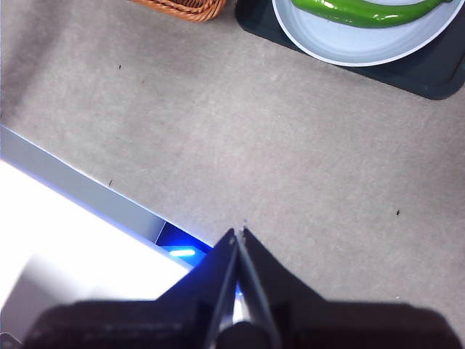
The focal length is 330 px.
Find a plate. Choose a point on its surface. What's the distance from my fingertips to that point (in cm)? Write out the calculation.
Where the fingertips would meet: at (237, 236), depth ≈ 13.4 cm
Plate: at (335, 43), depth ≈ 36.7 cm
Forward = object depth − fingertip depth = 36.7 − 13.4 = 23.3 cm
Right of the fingertips ≈ 10.8 cm
Down from the fingertips ≈ -17.1 cm
Distance = √(forward² + right² + down²) = √(23.3² + 10.8² + (-17.1)²) = 30.9 cm
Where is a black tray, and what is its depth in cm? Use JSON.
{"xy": [431, 73], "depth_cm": 34.0}
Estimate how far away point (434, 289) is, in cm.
32.3
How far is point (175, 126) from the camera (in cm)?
41.4
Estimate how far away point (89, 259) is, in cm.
41.3
